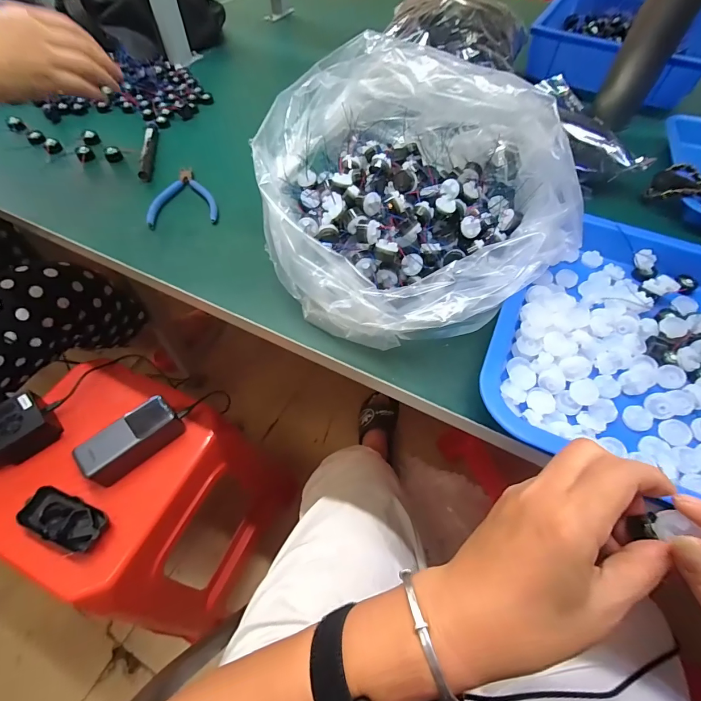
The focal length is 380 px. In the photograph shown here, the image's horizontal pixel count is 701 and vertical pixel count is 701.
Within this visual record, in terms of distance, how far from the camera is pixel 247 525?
77.7 centimetres

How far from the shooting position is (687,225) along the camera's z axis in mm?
469

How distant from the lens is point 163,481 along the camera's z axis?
542mm

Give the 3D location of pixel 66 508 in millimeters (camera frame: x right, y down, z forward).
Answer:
(-383, 213, 509)

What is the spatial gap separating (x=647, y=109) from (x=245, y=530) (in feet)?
3.471

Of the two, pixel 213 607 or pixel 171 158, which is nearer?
pixel 171 158

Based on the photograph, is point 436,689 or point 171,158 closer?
point 436,689

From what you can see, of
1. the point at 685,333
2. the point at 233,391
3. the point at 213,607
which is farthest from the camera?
the point at 233,391

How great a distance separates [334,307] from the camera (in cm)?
32.0

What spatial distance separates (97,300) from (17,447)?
0.291 metres

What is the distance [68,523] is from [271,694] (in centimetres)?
42.7

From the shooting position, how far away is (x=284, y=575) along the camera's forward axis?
0.449 metres

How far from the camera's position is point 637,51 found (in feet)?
1.748

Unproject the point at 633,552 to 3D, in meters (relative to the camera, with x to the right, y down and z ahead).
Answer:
(0.147, 0.105, 0.196)

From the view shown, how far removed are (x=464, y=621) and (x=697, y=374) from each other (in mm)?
306

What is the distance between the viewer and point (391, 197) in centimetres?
37.0

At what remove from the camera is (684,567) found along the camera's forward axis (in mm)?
191

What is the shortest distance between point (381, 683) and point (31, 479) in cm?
61.1

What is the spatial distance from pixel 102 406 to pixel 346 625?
1.811 feet

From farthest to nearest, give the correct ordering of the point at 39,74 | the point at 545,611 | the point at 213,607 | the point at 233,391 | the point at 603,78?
the point at 233,391 > the point at 213,607 > the point at 603,78 > the point at 39,74 > the point at 545,611

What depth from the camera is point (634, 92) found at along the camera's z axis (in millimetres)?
568

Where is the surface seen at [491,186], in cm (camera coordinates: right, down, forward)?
(17.3, -20.2, 46.4)

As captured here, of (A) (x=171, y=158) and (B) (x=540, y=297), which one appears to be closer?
(B) (x=540, y=297)
